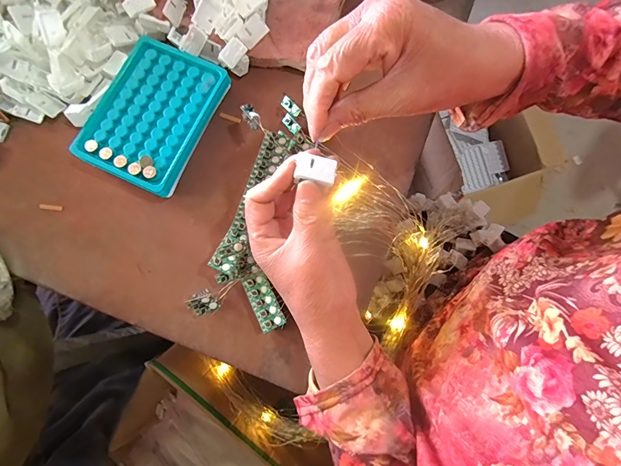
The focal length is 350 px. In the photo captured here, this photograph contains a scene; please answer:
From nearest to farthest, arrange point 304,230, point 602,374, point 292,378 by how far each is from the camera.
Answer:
1. point 602,374
2. point 304,230
3. point 292,378

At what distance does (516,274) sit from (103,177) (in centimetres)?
37.8

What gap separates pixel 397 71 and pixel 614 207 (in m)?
1.27

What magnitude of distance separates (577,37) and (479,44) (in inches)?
2.71

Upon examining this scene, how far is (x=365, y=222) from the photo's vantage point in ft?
1.00

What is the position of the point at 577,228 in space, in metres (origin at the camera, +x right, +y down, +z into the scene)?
(0.223, -0.004, 0.288)

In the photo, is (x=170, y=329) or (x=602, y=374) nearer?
(x=602, y=374)

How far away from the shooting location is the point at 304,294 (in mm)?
239

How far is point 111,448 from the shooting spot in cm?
62.3

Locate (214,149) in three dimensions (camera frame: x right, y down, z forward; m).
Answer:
(-0.094, -0.082, 0.340)

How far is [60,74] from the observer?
32.4cm

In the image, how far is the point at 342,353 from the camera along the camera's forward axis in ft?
0.83

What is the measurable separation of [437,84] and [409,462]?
9.79 inches

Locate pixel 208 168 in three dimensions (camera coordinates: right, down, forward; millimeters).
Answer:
(-99, -63, 337)

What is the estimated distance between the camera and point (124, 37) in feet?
1.09

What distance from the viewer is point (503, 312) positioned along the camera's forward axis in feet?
0.82

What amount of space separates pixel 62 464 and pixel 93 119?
2.000 feet

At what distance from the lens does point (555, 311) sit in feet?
0.69

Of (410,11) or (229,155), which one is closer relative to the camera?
(410,11)

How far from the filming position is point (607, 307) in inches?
7.57

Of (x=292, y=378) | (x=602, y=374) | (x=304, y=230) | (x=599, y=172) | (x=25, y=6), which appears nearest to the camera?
(x=602, y=374)

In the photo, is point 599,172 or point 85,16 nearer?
point 85,16

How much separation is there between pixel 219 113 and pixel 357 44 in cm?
20.0
